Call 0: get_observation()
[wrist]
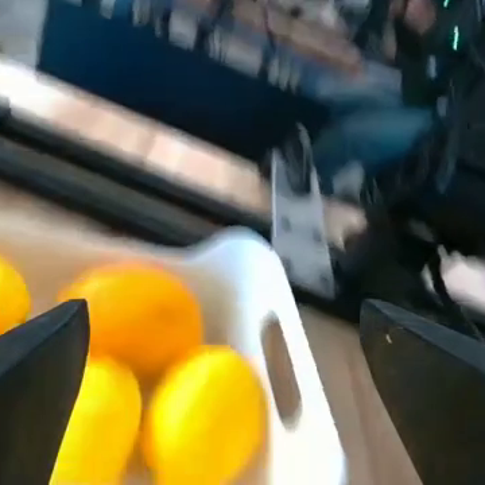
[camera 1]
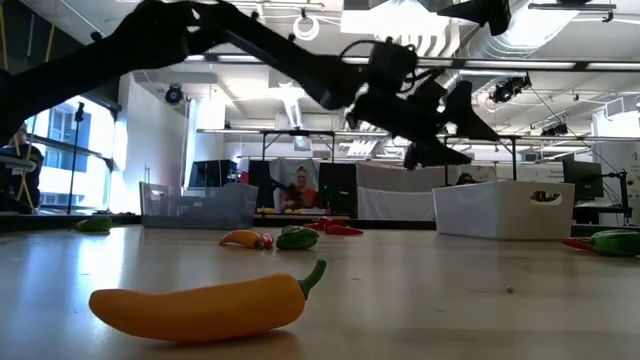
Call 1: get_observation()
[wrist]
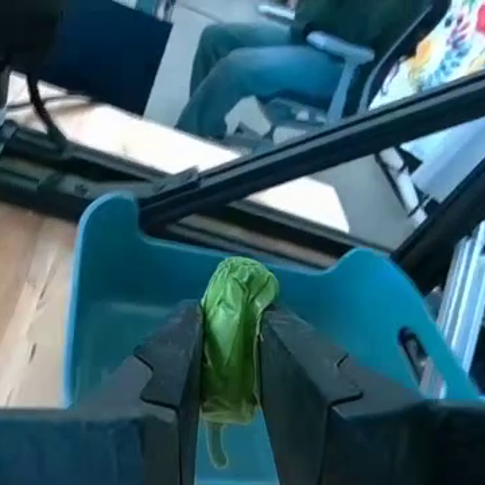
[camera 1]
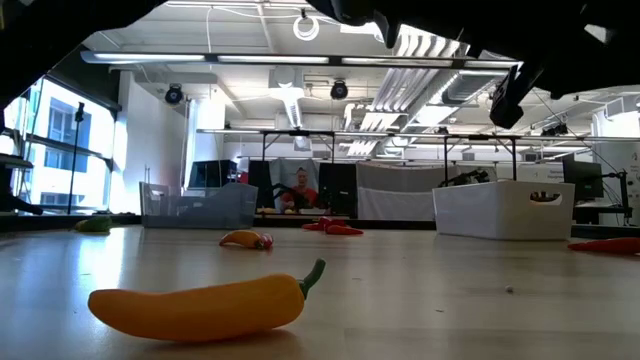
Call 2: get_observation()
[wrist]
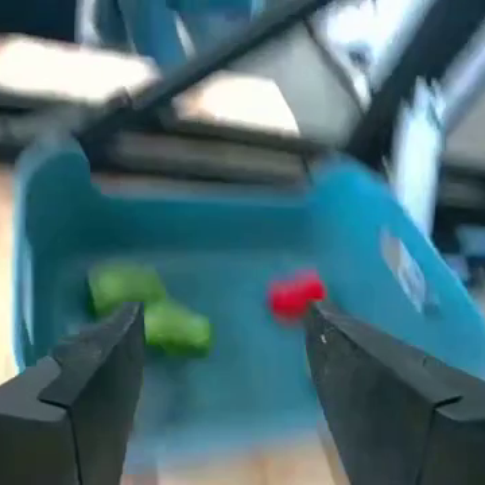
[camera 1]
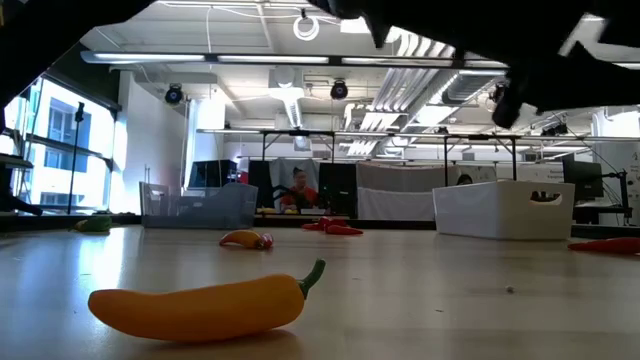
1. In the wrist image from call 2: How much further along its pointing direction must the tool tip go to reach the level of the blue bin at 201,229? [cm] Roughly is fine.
16
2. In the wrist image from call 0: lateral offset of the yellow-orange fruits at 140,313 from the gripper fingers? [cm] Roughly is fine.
left by 3
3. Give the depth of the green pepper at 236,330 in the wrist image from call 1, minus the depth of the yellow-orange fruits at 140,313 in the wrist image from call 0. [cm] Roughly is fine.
-11
